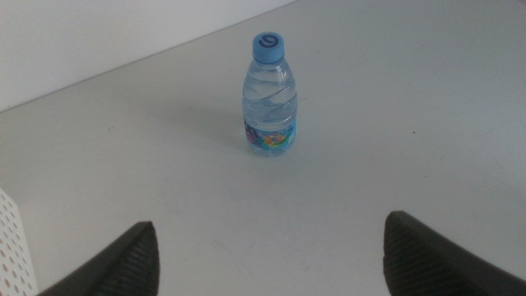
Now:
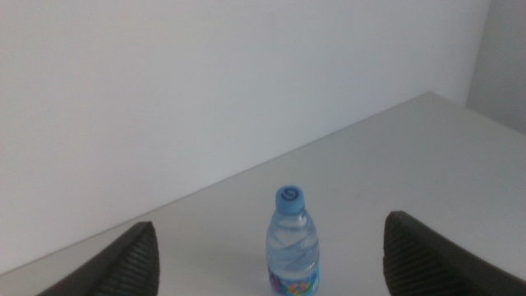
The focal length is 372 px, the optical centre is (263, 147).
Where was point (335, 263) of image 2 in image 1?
[312, 121]
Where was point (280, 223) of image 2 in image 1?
[258, 74]
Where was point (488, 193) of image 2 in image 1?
[473, 58]
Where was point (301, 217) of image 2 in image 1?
[280, 68]
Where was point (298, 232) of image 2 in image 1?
[277, 83]
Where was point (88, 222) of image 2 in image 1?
[53, 74]
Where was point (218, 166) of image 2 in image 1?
[192, 20]
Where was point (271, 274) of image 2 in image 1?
[247, 126]
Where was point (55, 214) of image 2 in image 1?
[15, 63]
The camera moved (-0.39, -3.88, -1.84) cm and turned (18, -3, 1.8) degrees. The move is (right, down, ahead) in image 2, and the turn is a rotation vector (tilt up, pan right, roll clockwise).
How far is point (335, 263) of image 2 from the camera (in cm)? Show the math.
Same point in image 1: (312, 121)
Lens distortion: small
Corrected for the turn = (312, 121) rotated by (-18, 3, -1.8) degrees = (335, 238)
Disparity in y = 238 - 263 = -25 px
Pixels from centre = 238 - 147 = 91 px
Depth = (focal length × move down - pixels from centre × move ahead) / disparity = (372 × (-3.88) - 91 × (-1.84)) / (-25) = (-1443.36 - (-167.44)) / (-25) = -1275.92 / (-25) = 51.0 cm
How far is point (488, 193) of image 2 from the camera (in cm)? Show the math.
Same point in image 1: (473, 58)
Lens distortion: small
Corrected for the turn = (473, 58) rotated by (-18, 3, -1.8) degrees = (492, 169)
Disparity in y = 169 - 193 = -24 px
Pixels from centre = 169 - 147 = 22 px
Depth = (focal length × move down - pixels from centre × move ahead) / disparity = (372 × (-3.88) - 22 × (-1.84)) / (-24) = (-1443.36 - (-40.48)) / (-24) = -1402.88 / (-24) = 58.5 cm
